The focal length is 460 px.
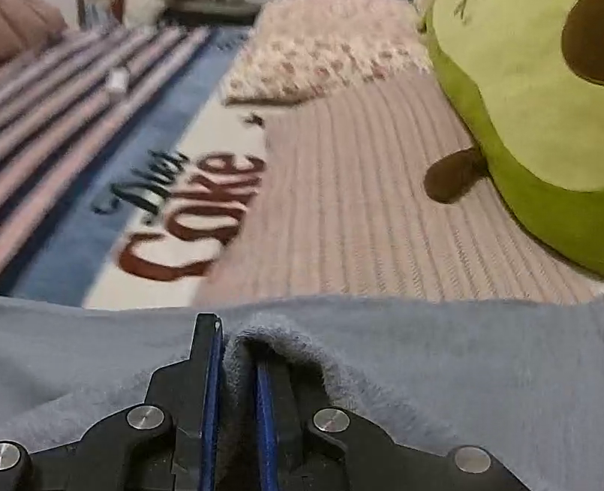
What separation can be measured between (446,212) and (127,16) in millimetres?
1751

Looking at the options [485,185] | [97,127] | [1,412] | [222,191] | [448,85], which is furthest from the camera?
[97,127]

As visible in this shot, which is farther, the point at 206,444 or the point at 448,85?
the point at 448,85

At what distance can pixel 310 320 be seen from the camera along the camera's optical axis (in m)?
0.245

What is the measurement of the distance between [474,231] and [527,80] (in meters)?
0.120

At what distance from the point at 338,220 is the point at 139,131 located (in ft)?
1.233

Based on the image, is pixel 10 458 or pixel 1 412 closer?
pixel 10 458

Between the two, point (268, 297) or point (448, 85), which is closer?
point (268, 297)

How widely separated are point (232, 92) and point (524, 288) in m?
0.518

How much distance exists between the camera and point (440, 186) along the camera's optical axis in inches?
13.41

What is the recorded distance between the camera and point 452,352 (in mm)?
224

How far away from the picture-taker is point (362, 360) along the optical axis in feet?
0.714

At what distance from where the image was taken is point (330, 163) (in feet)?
1.249

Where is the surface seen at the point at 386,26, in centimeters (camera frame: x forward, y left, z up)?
(83.8, -18.0, 42.7)

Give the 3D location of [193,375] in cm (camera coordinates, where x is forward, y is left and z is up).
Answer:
(9.6, 2.3, -2.8)

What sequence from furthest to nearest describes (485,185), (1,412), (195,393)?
(485,185)
(1,412)
(195,393)

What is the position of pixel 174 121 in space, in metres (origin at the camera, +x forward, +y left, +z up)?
(0.609, 0.175, 0.172)

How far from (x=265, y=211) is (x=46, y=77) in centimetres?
64.8

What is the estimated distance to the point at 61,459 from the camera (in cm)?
6.8

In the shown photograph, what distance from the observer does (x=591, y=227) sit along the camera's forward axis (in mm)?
263

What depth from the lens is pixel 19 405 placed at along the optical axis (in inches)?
9.18

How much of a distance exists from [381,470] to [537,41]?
13.19 inches

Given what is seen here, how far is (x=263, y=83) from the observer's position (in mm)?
647
